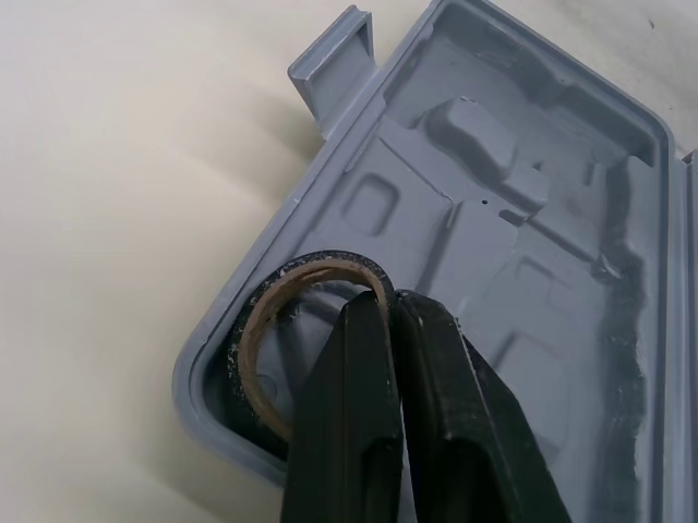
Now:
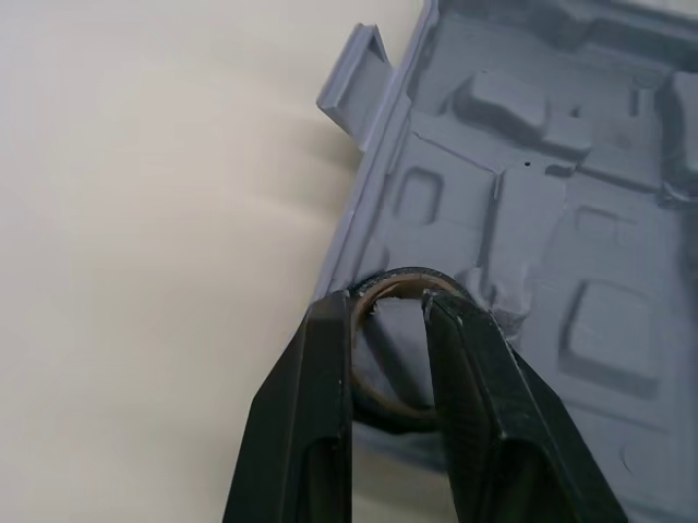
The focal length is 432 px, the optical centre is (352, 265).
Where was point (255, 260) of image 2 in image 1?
[173, 227]
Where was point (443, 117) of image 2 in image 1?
[413, 131]
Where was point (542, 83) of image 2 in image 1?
[513, 130]
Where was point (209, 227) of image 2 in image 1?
[128, 175]
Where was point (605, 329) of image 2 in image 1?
[524, 385]
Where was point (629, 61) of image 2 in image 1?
[591, 135]
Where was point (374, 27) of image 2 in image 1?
[368, 15]
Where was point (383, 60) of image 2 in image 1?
[368, 53]
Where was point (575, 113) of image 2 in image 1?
[537, 167]
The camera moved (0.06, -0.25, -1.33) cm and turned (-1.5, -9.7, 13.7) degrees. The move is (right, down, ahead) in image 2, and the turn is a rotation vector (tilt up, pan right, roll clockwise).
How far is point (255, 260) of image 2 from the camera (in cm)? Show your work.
Match in image 1: (173, 227)
Lens distortion: small
With the camera's turn undone = (173, 227) rotated by (1.5, 9.7, -13.7) degrees = (248, 251)
Shift in y = 251 - 260 = -9 px, too small to triangulate
Depth ≈ 13.5 cm
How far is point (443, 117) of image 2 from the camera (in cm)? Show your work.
Match in image 1: (413, 131)
Lens distortion: small
With the camera's turn undone = (413, 131) rotated by (1.5, 9.7, -13.7) degrees = (453, 94)
Shift in y = 94 - 117 = -23 px
Pixels from centre = 94 - 265 = -171 px
Depth = (focal length · move down - pixels from centre · move ahead) / shift = (432 · (-0.25) - (-171) · (-1.33)) / (-23) = (-108 - 227.43) / (-23) = -335.43 / (-23) = 14.6 cm
